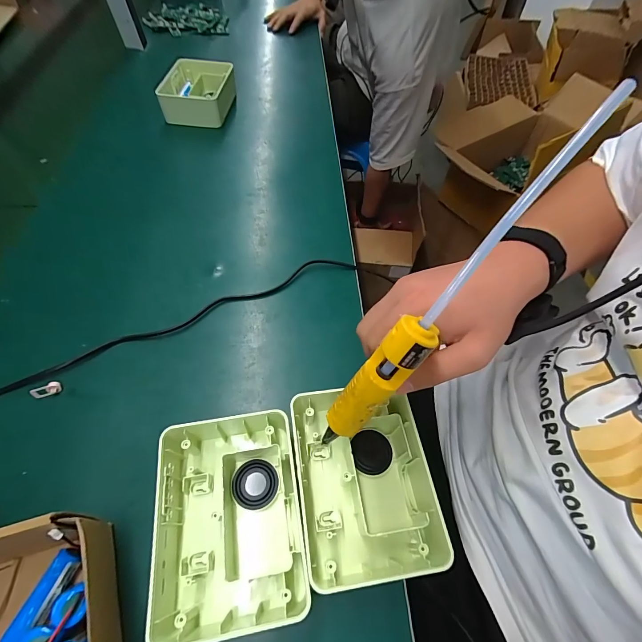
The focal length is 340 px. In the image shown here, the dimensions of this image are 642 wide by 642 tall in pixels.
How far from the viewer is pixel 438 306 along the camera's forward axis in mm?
220

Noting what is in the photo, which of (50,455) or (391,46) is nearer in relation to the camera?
(50,455)

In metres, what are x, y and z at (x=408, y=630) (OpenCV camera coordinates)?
(0.066, 0.232, 0.254)

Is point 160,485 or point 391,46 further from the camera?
point 391,46

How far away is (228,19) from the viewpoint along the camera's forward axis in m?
0.90

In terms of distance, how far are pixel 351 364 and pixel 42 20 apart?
1421 millimetres

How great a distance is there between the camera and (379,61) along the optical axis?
744 mm

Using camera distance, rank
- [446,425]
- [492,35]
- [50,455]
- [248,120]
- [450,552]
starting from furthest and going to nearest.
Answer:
[492,35], [248,120], [446,425], [50,455], [450,552]

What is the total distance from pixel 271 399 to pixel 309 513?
0.358 ft

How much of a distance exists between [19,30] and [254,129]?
31.38 inches

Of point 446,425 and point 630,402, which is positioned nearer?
point 630,402

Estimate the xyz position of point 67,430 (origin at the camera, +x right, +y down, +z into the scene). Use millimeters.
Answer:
(-238, 103, 317)

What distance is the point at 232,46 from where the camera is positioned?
81.2 centimetres

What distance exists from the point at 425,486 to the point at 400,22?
85.8cm

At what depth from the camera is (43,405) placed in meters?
0.33

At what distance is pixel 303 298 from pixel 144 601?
0.31m

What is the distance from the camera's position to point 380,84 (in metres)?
0.78

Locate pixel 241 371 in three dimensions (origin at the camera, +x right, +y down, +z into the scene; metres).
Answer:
(-0.085, 0.054, 0.358)

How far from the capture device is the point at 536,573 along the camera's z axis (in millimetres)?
299

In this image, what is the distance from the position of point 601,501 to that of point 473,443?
11.3 cm

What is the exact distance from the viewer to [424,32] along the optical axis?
717 millimetres

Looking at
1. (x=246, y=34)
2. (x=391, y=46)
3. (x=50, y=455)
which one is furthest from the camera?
(x=246, y=34)

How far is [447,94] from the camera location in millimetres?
1540
